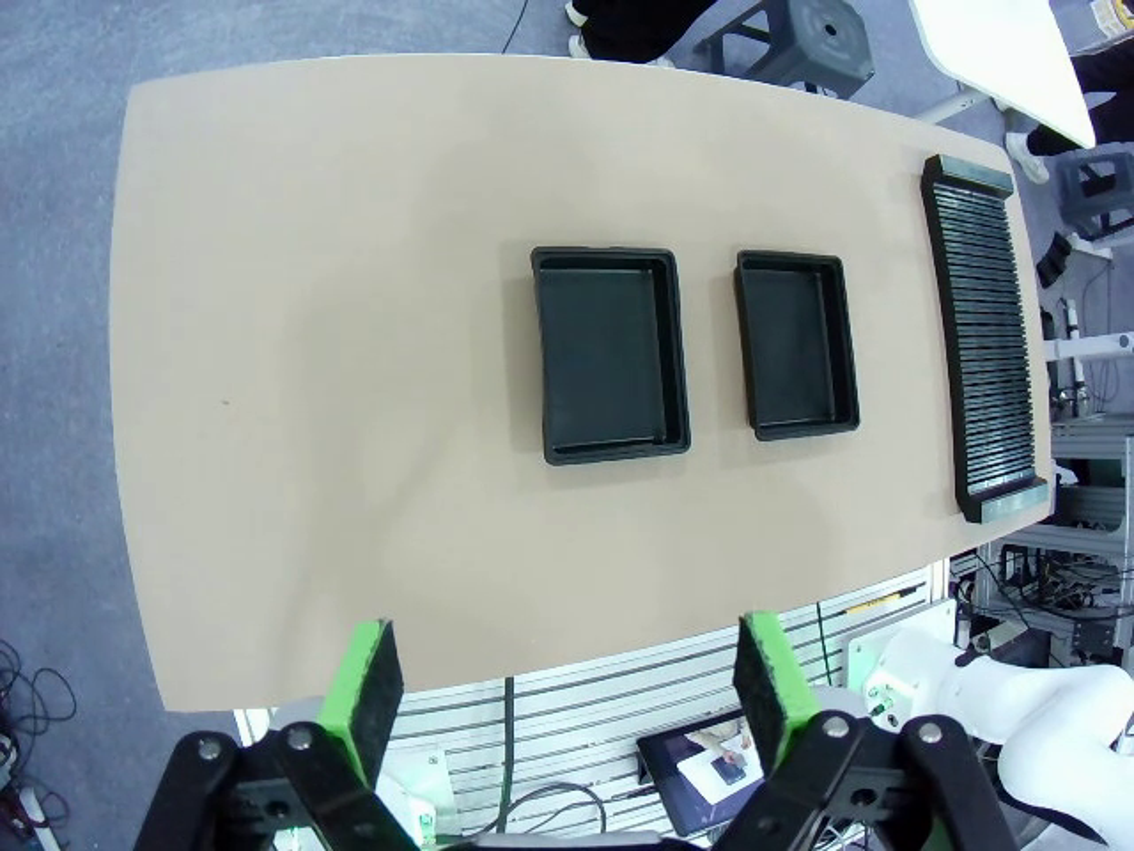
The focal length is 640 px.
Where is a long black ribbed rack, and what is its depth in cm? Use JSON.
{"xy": [998, 483], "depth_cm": 73.2}
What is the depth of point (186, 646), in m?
0.48
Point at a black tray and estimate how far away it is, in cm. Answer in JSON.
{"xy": [615, 403], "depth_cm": 59.1}
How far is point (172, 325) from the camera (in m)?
0.47
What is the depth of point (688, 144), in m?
0.61
